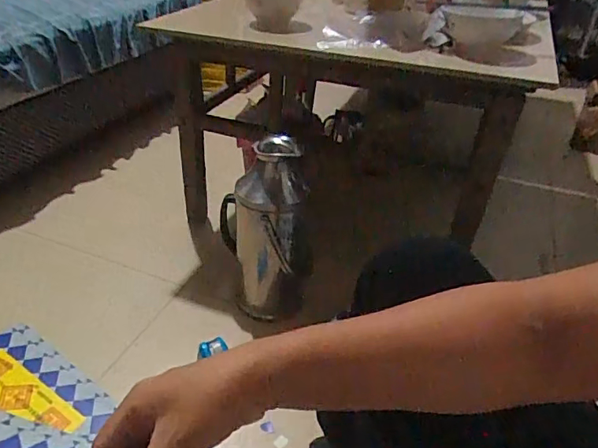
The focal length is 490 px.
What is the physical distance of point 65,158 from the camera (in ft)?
5.133

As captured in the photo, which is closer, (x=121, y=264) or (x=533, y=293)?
(x=533, y=293)

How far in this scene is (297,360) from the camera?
0.331 meters

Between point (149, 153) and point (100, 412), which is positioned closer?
point (100, 412)

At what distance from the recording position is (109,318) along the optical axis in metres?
1.235

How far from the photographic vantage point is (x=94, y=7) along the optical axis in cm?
153.6

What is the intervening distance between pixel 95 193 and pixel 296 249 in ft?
2.644

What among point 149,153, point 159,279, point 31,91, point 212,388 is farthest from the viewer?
point 149,153

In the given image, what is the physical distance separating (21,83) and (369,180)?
993 millimetres

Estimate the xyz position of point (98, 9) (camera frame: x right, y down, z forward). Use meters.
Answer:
(-0.637, -0.679, 1.533)

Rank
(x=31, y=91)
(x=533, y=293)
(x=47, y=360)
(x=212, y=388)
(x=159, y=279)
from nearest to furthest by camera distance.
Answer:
(x=212, y=388), (x=533, y=293), (x=47, y=360), (x=159, y=279), (x=31, y=91)

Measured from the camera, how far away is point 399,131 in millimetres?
919

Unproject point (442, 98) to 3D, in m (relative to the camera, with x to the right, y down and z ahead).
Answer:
(0.248, -0.219, 0.873)

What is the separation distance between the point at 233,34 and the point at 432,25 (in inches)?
16.82

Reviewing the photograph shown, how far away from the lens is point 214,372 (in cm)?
32.7

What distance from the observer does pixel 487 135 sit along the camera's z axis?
955 mm

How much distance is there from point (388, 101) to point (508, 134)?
0.887ft

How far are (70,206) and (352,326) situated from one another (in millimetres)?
1272

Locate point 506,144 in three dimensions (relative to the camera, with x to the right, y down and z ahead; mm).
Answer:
(401, -155, 985)

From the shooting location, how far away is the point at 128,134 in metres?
1.755

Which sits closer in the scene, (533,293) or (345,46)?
(533,293)

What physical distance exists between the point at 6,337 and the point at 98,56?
3.147ft

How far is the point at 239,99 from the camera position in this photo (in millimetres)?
1414
